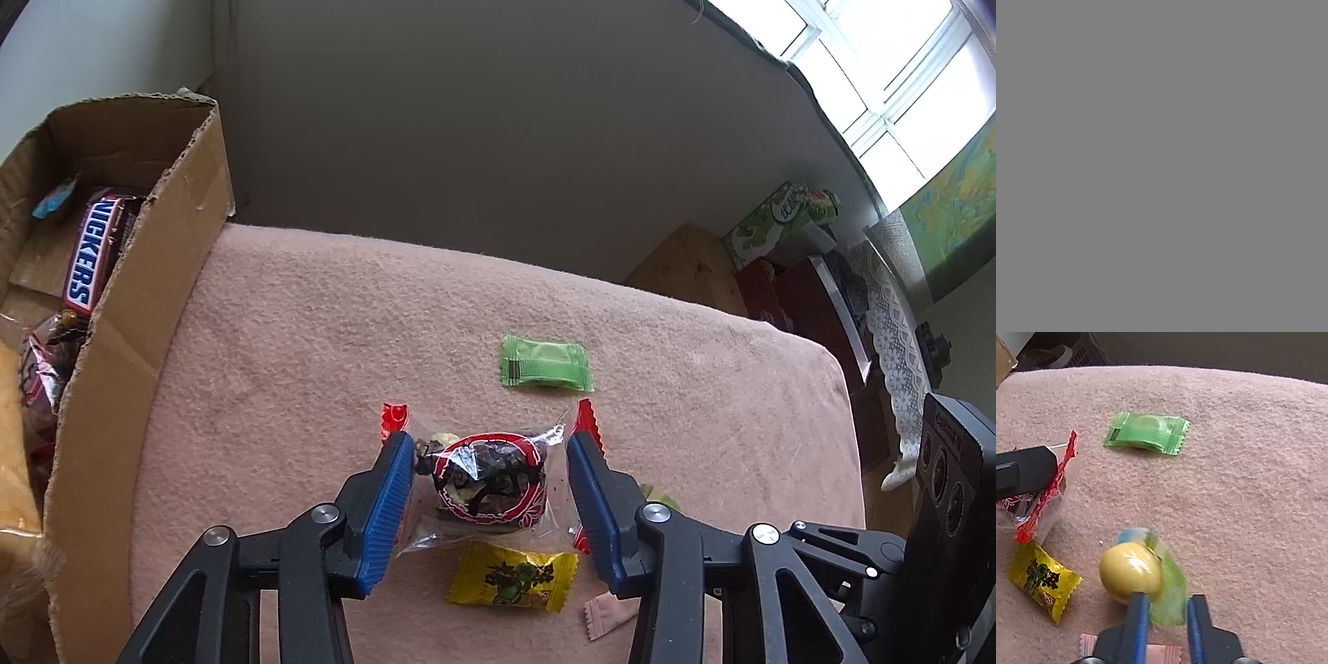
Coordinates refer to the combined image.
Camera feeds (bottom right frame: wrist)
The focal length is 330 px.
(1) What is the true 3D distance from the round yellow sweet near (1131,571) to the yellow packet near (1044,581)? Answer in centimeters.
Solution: 5.5 centimeters
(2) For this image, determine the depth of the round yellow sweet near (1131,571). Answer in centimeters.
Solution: 12.6 centimeters
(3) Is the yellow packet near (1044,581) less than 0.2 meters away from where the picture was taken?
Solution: yes
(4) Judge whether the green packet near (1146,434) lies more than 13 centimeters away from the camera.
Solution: yes
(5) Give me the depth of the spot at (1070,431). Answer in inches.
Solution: 8.0 inches
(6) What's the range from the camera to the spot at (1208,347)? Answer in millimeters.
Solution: 684 millimeters
